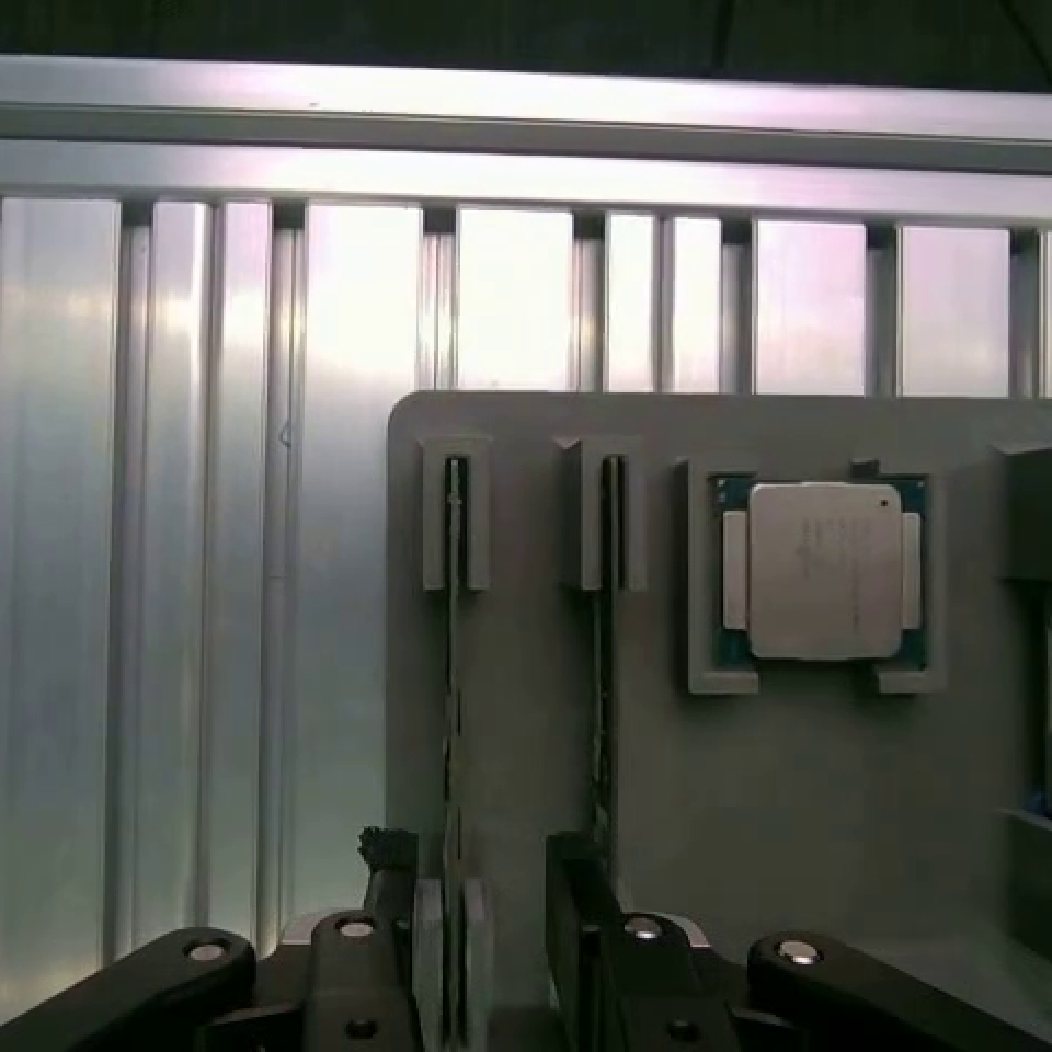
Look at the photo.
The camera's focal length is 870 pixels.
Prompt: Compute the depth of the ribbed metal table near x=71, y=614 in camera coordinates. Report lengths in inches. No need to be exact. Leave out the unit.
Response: 9

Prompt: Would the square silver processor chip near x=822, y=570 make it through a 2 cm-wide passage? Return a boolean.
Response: false

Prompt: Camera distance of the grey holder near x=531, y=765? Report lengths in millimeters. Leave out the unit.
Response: 218

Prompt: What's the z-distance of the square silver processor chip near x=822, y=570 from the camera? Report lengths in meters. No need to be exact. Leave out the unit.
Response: 0.21

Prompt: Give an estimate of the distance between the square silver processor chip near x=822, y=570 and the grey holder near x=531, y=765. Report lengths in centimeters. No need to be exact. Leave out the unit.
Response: 9

